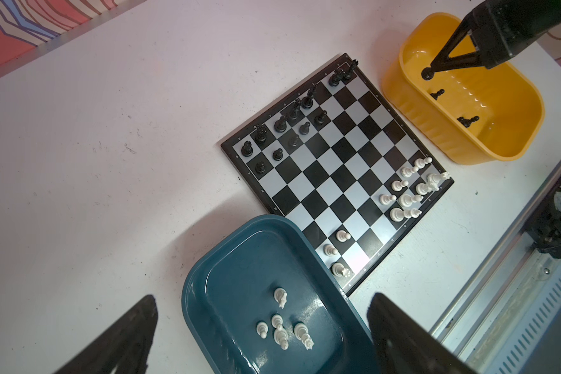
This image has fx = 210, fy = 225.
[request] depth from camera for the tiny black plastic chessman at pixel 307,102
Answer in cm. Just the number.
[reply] 34.8
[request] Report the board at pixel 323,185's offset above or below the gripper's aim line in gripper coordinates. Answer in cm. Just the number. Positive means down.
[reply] 6.1
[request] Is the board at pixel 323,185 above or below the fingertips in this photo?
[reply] above
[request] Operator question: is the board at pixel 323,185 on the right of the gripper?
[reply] yep
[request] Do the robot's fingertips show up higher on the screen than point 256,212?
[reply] nope
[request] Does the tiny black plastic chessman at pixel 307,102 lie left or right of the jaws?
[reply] right
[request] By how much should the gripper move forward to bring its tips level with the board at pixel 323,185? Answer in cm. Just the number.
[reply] 23.9
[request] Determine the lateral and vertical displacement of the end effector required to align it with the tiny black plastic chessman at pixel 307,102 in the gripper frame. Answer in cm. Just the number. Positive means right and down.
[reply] (8.1, -4.7)
